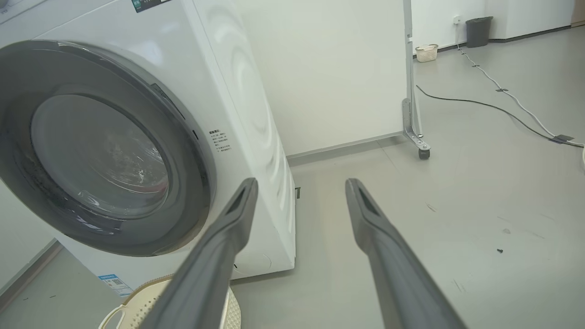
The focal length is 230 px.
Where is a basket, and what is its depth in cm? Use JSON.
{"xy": [427, 49], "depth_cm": 220.6}
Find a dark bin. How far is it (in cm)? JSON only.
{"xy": [478, 24], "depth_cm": 212.4}
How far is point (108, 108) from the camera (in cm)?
41.9
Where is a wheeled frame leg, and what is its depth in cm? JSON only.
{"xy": [409, 133], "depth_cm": 104.8}
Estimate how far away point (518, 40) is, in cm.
213.4
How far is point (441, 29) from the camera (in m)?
2.251
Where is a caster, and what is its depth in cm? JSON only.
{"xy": [423, 152], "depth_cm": 93.6}
